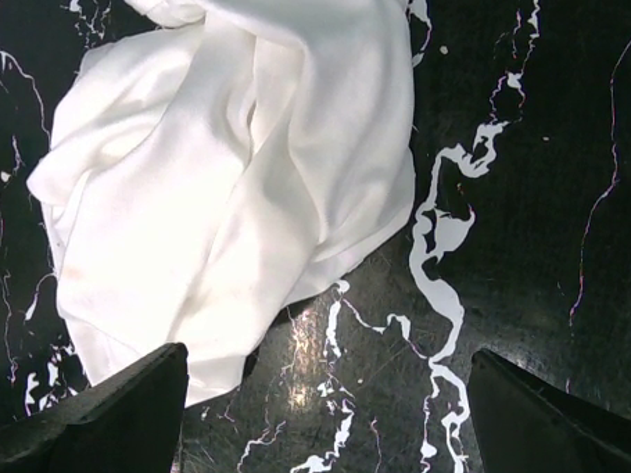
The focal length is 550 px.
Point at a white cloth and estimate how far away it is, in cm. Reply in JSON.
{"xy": [228, 167], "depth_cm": 18.5}
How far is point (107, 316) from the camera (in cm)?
22.5
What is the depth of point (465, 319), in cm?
22.3
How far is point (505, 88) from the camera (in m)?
0.198
